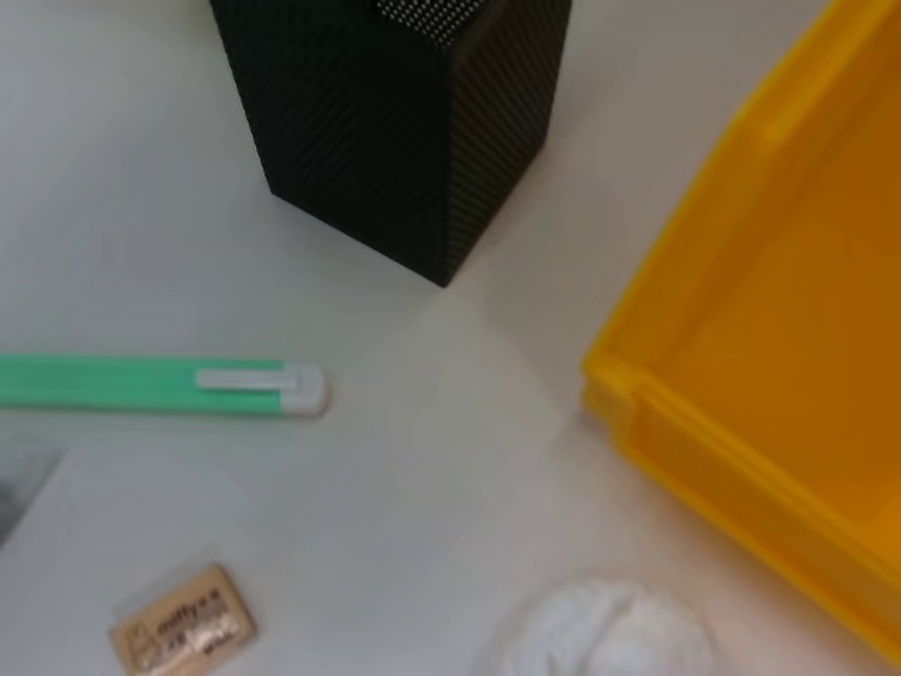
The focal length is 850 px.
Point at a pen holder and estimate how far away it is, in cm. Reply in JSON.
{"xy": [407, 128], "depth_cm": 21.6}
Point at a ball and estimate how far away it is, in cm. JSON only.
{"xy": [606, 634], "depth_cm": 22.9}
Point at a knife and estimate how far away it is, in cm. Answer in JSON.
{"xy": [156, 383], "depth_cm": 25.7}
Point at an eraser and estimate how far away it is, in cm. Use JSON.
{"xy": [185, 620], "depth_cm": 22.5}
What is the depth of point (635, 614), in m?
0.23
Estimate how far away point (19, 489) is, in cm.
24.9
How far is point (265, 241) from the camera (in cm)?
28.9
